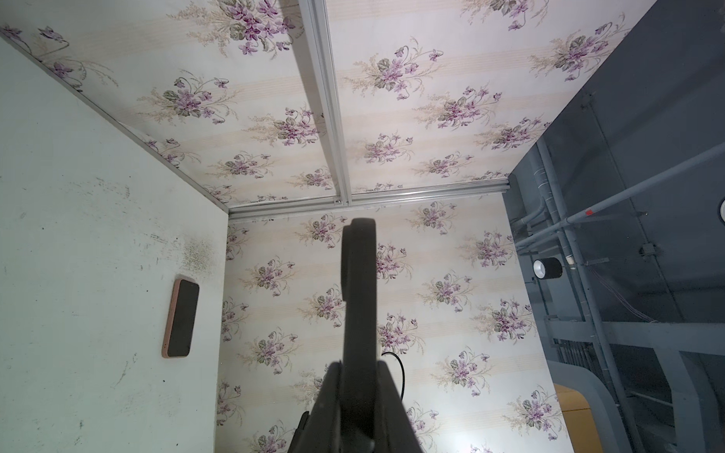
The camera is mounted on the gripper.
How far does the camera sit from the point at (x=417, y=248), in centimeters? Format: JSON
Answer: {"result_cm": 88.3}
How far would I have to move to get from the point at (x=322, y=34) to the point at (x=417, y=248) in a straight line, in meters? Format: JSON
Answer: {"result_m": 0.664}
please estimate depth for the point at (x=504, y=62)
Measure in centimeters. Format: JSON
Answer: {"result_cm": 50.8}
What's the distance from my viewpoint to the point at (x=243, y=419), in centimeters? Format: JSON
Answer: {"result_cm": 74.3}
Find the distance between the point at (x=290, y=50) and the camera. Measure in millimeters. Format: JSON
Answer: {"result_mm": 435}
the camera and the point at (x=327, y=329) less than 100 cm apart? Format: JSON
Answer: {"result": true}
